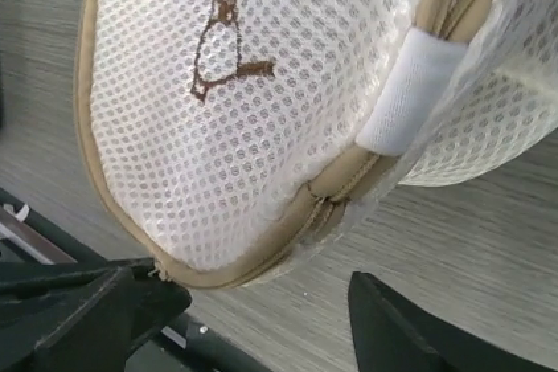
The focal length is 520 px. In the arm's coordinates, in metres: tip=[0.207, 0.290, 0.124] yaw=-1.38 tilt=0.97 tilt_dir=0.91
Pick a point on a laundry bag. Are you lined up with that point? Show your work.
Laundry bag: at (290, 62)
Going straight down, the gripper lands at: (239, 284)
Gap right in the image ≈ 0.011 m
Gap up in the image ≈ 0.061 m
Image right, in the arm's axes = (cos(yaw), sin(yaw)) = (cos(-1.38), sin(-1.38)) = (0.190, -0.982)
Image up, in the arm's axes = (-sin(yaw), cos(yaw)) = (0.982, 0.190)
Move = gap right * image right + gap up * image up = 0.011 * (0.190, -0.982) + 0.061 * (0.982, 0.190) = (0.062, 0.001) m
Target = tip + move = (0.207, 0.290) + (0.062, 0.001) = (0.269, 0.291) m
Length of the move = sqrt(0.062^2 + 0.001^2) = 0.062 m
Lined up (within 0.02 m)? 0.062 >= 0.02, so no
